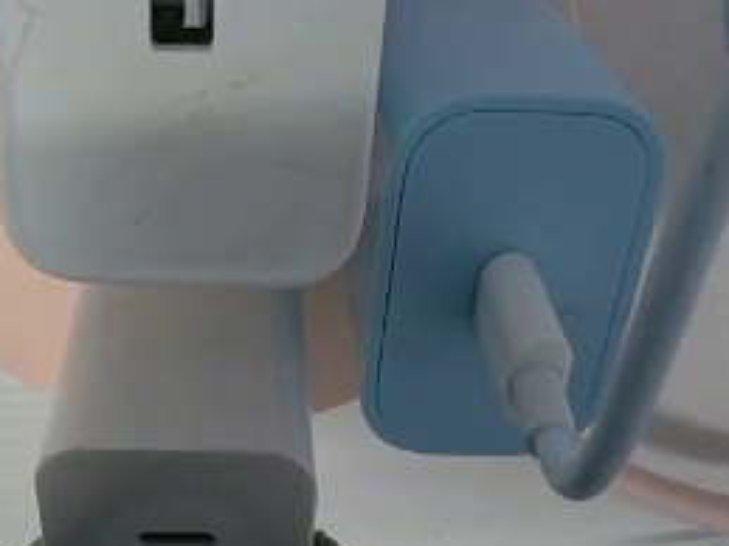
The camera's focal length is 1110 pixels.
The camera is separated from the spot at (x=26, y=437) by 200 millimeters.
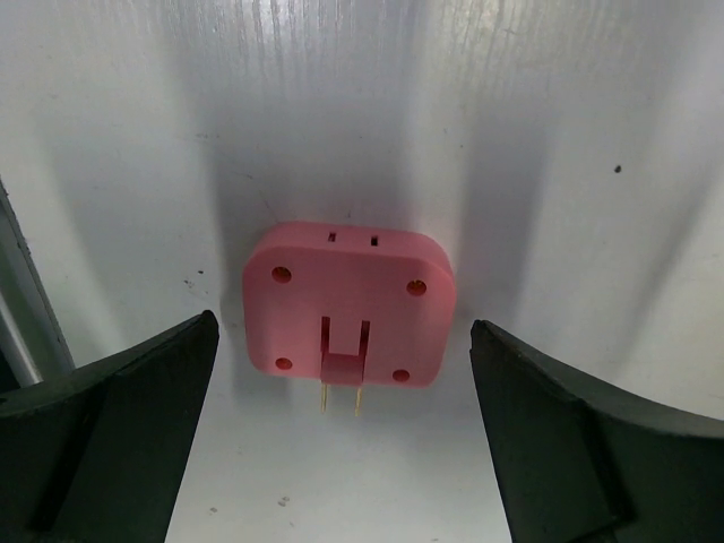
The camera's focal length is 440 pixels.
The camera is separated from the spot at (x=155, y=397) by 105 millimeters.
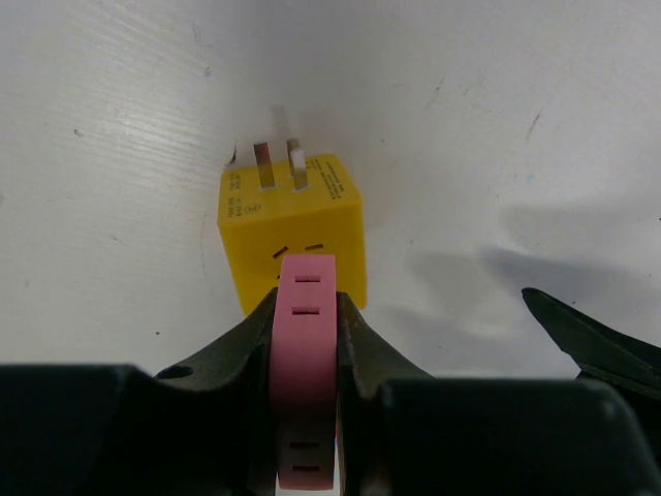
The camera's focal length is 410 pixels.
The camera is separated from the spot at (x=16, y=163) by 182 millimeters.
